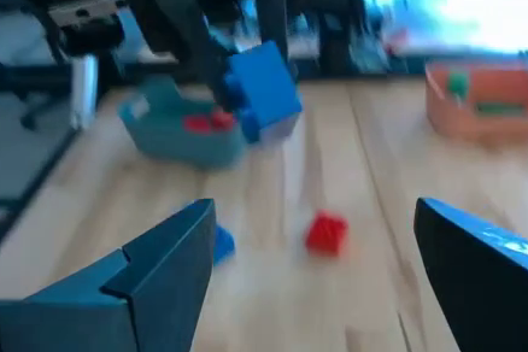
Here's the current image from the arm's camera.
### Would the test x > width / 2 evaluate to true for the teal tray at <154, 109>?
no

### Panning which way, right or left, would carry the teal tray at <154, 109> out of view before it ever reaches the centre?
right

